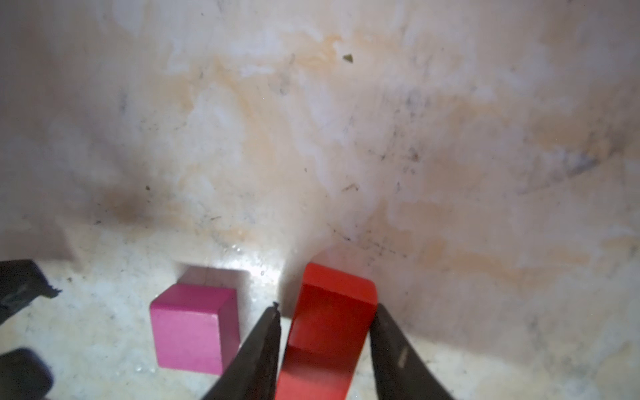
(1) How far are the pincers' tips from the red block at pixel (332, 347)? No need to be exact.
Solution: roughly 1 cm
